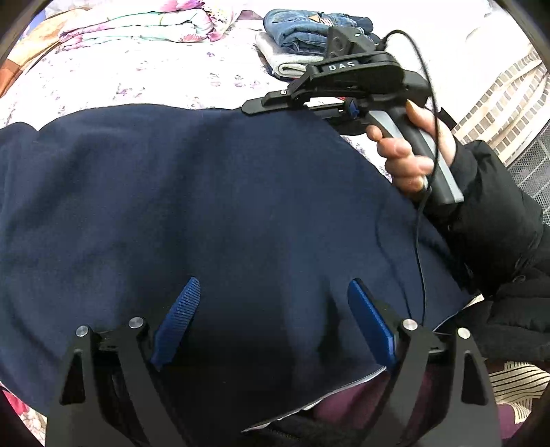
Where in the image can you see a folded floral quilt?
(144,25)

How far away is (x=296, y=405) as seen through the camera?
87 millimetres

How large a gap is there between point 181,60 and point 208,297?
1.054ft

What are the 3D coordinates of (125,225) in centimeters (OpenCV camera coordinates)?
(-7.9, 0.0, 9.4)

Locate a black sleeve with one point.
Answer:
(498,213)

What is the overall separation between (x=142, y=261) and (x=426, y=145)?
0.676ft

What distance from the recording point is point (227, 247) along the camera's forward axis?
113 mm

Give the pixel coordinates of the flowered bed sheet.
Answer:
[137,79]

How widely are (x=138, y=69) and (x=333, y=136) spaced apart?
0.27m

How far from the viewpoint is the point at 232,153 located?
13.1 centimetres

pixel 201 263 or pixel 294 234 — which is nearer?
pixel 201 263

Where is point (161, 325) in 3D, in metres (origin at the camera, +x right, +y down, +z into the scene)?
(-0.043, 0.038, 0.066)

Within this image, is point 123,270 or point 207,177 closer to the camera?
point 123,270

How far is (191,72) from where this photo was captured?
209 millimetres

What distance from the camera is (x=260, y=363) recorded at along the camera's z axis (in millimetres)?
94

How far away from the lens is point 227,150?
5.13 inches

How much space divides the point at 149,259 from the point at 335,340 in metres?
0.12

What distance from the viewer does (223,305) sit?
10.1 cm

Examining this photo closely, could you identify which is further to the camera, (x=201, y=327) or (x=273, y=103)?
(x=273, y=103)

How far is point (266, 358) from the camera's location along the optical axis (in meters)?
0.10
